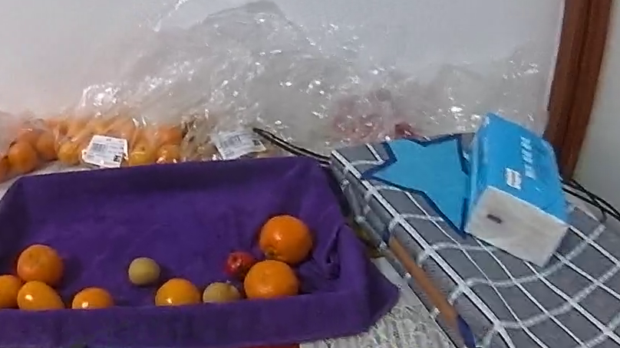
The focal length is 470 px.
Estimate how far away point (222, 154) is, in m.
0.518
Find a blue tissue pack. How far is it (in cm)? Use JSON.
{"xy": [516, 196], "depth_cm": 36.1}
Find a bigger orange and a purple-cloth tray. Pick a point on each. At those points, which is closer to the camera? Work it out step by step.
Bigger orange: pixel (268, 280), depth ≈ 34.9 cm
Purple-cloth tray: pixel (183, 217), depth ≈ 46.4 cm
Compare the depths: 34.9 < 46.4
Closer: bigger orange
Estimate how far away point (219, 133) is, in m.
0.531
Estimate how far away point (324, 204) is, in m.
0.429
